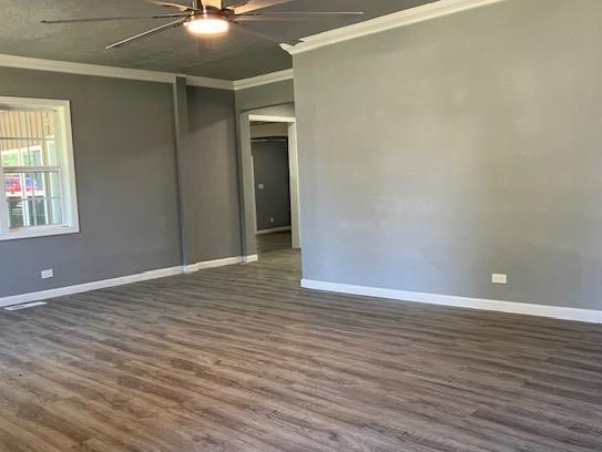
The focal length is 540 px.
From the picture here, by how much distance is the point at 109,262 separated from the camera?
7.16 m

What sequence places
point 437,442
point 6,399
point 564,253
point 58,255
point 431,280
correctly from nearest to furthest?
point 437,442, point 6,399, point 564,253, point 431,280, point 58,255

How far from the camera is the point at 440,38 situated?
5.17 meters

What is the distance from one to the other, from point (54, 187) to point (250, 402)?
4.80 m

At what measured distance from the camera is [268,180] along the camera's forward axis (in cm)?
1379

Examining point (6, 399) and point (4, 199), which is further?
point (4, 199)

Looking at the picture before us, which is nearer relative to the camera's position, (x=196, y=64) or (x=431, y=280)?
(x=431, y=280)

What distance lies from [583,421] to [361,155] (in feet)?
12.1

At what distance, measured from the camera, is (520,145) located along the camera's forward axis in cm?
478

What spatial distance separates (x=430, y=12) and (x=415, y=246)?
7.51ft

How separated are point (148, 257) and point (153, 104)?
216cm

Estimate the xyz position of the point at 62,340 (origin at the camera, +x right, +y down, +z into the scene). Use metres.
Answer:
(-2.09, 1.01, 4.71)

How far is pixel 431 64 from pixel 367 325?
2.59 m

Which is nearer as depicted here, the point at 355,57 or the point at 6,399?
the point at 6,399

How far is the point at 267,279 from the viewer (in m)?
7.23

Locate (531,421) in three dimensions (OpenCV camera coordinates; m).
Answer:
(1.20, 1.02, 2.81)

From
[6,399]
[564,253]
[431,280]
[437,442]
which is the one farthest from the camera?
[431,280]

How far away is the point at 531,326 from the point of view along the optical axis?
451 cm

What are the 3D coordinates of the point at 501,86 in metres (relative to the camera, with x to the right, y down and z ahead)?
(1.81, -1.25, 4.84)

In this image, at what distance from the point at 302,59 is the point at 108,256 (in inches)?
142

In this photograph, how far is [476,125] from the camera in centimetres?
503

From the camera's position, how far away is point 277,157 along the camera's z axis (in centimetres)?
1401

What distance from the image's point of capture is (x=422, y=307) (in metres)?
5.35
